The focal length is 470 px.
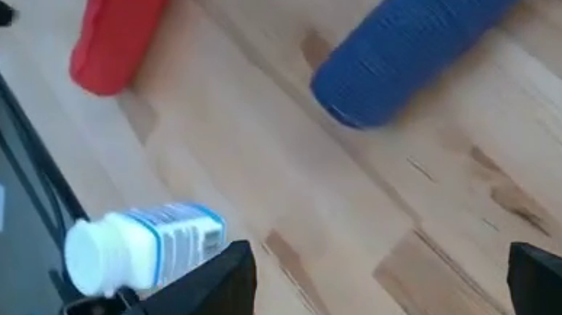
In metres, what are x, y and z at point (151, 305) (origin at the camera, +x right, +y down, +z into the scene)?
(-0.020, 0.024, 0.077)

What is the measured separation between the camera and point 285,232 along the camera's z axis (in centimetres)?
28.8

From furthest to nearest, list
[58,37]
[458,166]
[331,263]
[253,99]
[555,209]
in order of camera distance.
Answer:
1. [58,37]
2. [253,99]
3. [331,263]
4. [458,166]
5. [555,209]

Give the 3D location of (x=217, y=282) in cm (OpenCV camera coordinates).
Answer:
(-1.1, 2.2, 8.5)

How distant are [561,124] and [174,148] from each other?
10.07 inches

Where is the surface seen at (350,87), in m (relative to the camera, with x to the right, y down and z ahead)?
(0.032, -0.031, 0.209)

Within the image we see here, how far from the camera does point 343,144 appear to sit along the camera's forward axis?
0.842 ft

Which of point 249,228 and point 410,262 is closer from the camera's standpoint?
point 410,262

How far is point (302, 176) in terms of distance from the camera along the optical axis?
0.906ft

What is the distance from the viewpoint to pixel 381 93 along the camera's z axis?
207 millimetres

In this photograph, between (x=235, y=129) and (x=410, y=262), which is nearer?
(x=410, y=262)

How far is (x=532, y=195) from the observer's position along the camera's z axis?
192 mm

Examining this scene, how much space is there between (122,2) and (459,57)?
0.735 ft

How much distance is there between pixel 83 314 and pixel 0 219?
108.79 inches

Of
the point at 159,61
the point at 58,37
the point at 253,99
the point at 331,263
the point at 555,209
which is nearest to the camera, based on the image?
the point at 555,209

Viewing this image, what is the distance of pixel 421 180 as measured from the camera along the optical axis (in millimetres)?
227

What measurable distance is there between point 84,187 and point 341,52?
1.016 feet

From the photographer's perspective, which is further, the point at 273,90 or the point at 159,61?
the point at 159,61

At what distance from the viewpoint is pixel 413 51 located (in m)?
0.19

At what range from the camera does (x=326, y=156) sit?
265mm

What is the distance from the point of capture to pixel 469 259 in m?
0.21

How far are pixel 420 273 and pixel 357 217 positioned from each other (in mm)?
45

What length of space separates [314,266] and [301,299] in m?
0.02
